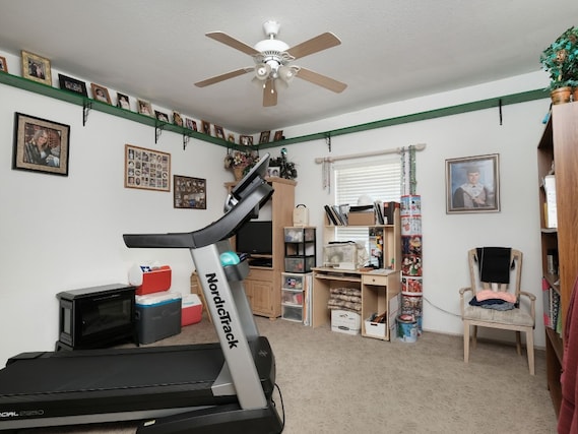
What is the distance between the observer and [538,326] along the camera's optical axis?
298 cm

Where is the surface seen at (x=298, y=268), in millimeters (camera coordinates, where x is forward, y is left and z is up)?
(3955, -113, -649)

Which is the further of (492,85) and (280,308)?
(280,308)

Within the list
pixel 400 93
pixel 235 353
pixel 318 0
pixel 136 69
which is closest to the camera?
pixel 235 353

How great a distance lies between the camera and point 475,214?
3324 mm

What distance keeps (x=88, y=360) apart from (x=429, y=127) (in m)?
3.85

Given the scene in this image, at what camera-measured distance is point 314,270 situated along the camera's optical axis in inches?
150

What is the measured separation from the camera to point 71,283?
2959 millimetres

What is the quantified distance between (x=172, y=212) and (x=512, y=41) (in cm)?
380

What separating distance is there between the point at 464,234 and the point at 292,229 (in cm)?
195

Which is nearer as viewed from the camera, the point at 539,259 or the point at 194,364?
the point at 194,364

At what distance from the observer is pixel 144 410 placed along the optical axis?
1750 millimetres

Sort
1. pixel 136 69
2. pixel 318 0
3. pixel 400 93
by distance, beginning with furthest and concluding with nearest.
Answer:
pixel 400 93 → pixel 136 69 → pixel 318 0

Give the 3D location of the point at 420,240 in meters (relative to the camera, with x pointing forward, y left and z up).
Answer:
(3.51, -1.45, -0.26)

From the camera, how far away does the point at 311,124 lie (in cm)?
451

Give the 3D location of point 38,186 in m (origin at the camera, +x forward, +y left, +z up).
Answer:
(2.75, 2.21, 0.27)

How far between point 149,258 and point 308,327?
6.58ft

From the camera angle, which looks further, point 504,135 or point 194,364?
point 504,135

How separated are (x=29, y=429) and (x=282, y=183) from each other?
3.30 metres

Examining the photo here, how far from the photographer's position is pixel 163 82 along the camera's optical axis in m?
3.24

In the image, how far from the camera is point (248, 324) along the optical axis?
2.34 meters

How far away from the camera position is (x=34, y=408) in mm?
1656

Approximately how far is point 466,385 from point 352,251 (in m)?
1.65
